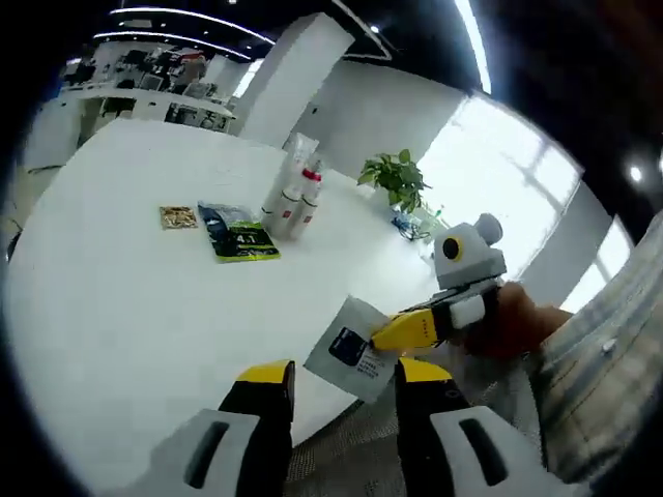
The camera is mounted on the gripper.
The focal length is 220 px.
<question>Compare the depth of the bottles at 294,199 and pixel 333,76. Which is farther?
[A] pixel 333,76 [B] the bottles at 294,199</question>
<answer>A</answer>
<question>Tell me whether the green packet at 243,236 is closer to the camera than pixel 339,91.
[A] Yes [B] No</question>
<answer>A</answer>
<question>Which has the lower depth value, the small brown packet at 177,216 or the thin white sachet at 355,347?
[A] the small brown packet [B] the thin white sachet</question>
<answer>B</answer>
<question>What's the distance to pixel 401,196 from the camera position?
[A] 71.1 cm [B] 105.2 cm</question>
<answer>B</answer>
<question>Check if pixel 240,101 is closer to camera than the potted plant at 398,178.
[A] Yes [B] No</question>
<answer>B</answer>
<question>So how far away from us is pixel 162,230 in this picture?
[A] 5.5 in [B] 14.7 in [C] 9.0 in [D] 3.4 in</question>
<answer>C</answer>
